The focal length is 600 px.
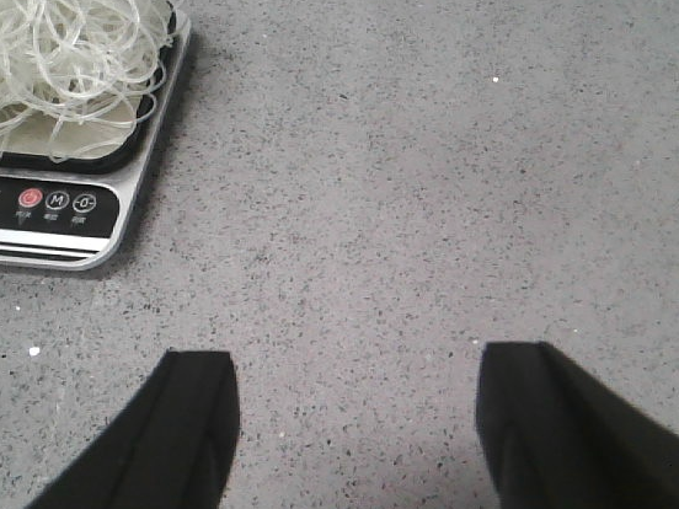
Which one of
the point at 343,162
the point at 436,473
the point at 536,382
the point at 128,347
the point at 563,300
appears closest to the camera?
the point at 536,382

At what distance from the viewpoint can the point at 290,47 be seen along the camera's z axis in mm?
424

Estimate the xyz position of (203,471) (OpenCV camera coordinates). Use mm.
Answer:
(-19, 30, 87)

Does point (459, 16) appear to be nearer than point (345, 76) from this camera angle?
No

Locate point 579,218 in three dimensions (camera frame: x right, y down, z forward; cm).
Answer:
(14.1, -2.1, 35.7)

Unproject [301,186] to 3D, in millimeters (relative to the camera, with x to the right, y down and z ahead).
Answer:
(-23, -41, 361)

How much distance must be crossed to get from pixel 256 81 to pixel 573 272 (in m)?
0.23

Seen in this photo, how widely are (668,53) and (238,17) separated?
313 mm

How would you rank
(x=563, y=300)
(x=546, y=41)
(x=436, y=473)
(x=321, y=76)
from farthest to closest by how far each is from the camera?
1. (x=546, y=41)
2. (x=321, y=76)
3. (x=563, y=300)
4. (x=436, y=473)

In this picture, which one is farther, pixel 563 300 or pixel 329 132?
pixel 329 132

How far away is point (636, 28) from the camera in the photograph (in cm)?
44.6

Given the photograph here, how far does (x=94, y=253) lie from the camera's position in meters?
0.31

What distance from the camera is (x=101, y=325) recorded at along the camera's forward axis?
0.31 meters

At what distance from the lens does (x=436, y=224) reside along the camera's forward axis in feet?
1.15

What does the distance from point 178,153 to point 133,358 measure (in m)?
0.13

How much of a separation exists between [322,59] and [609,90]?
19.8cm

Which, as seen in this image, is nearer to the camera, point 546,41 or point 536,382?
point 536,382

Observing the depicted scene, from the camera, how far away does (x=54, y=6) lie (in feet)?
0.99

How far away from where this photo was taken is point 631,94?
16.17 inches

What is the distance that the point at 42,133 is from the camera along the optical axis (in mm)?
331

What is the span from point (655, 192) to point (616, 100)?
78mm

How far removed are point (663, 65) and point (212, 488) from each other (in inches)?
17.70

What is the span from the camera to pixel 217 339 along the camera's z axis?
310mm
